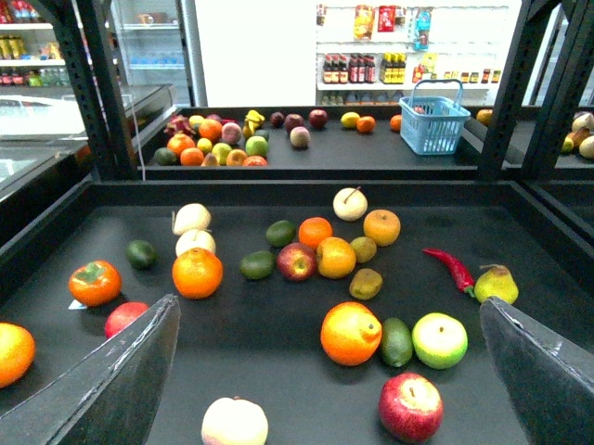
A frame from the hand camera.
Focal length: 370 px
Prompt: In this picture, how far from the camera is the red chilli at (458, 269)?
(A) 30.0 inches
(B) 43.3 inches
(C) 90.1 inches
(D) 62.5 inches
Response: A

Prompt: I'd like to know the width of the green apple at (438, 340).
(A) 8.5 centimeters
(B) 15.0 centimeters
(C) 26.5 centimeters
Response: A

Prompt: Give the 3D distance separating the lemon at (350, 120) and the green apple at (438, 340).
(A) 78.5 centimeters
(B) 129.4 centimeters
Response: B

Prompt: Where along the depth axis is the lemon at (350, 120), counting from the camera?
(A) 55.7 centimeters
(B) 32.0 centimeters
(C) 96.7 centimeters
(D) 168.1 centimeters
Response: D

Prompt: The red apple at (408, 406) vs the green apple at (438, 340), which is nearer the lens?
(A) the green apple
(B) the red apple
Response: B

